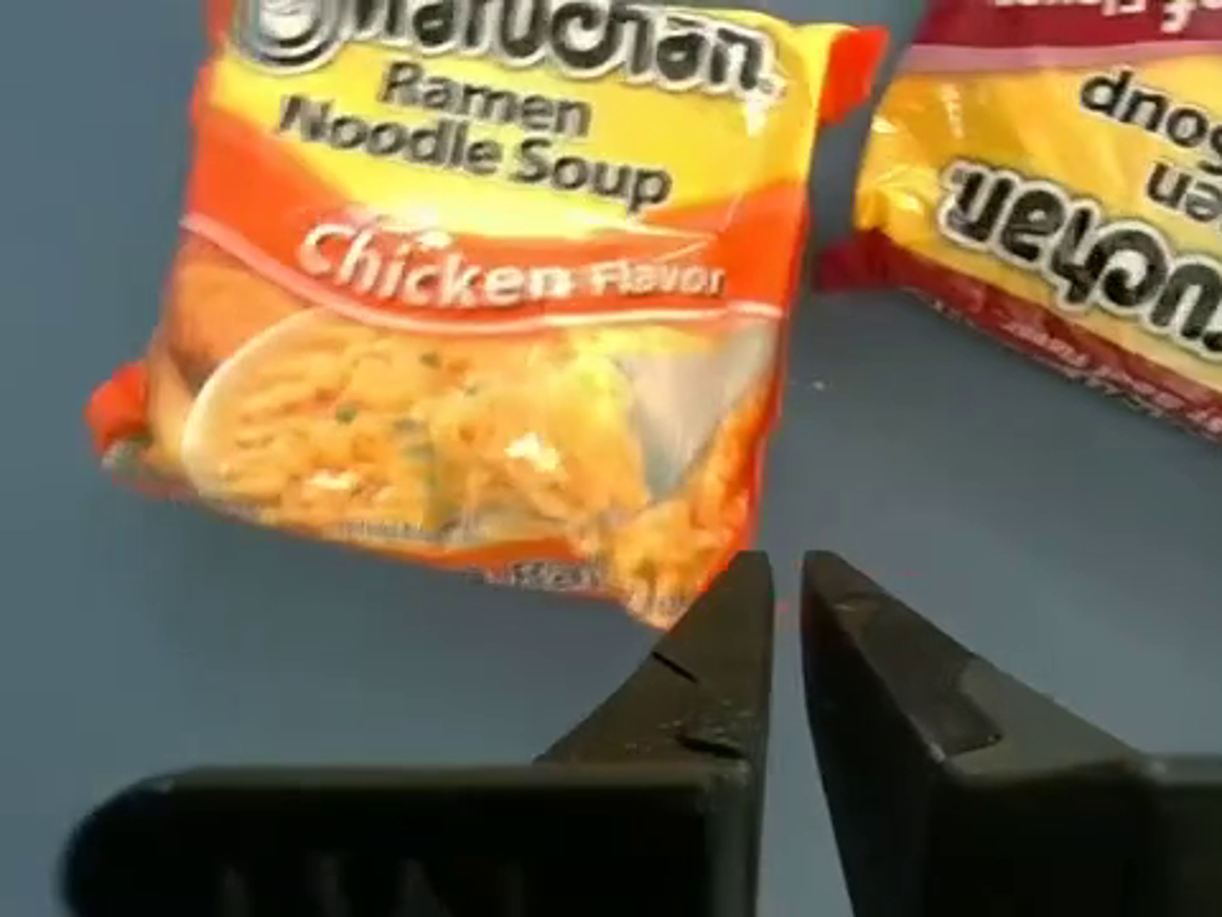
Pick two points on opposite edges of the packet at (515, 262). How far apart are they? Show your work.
Actual span ~ 10.7 cm
Edges: (191, 172), (782, 336)
Apparent span = sqrt((782 - 191)**2 + (336 - 172)**2) = 613 px
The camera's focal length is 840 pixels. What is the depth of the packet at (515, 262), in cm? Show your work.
Depth = focal length * actual span / apparent span = 840 * 10.7 / 613 = 14.7 cm
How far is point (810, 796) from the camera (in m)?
0.17
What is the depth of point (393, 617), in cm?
17.1
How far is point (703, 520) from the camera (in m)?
0.14
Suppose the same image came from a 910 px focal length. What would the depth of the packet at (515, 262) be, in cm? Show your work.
Depth = focal length * actual span / apparent span = 910 * 10.7 / 613 = 15.9 cm
